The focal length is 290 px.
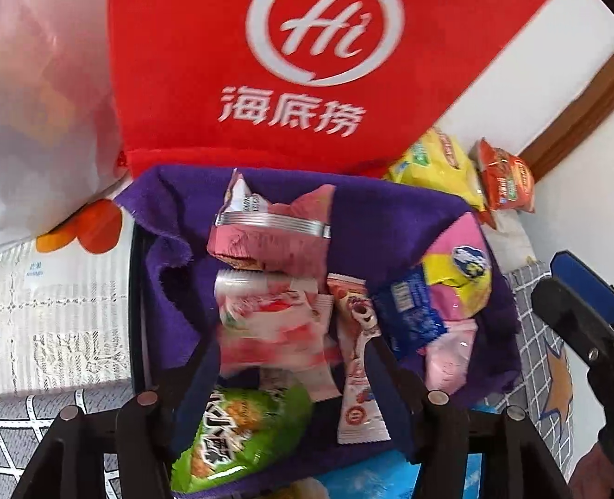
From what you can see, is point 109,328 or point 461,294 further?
point 461,294

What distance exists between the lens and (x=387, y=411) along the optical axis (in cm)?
8.2

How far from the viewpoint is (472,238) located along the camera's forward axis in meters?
0.230

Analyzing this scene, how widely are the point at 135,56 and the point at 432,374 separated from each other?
290 millimetres

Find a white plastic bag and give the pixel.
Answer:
(9, 110)

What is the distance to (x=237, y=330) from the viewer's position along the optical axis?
6.29 inches

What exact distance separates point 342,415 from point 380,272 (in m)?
0.126

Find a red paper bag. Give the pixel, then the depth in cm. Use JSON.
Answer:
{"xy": [297, 63], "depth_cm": 13.8}

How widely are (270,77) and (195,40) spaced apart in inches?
1.97

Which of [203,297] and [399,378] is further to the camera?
[203,297]

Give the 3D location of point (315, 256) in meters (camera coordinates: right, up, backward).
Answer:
(0.005, -0.004, -0.177)

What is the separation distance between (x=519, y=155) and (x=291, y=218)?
23.64 inches

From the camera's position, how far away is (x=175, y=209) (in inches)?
7.42

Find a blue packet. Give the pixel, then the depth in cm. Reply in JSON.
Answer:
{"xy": [413, 313], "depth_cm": 19.6}

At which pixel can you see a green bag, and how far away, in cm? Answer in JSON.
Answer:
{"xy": [246, 434], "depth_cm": 11.3}

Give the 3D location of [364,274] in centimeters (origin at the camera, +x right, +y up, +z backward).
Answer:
(4.8, -2.0, -23.5)

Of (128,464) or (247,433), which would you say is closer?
(128,464)

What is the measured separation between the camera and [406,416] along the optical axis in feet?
0.223

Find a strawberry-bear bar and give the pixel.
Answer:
[357,364]

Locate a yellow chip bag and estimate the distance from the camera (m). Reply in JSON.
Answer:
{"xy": [436, 165], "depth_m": 0.293}

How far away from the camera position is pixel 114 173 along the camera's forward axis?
190 mm

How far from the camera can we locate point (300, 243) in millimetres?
171

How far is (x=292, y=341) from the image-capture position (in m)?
0.166
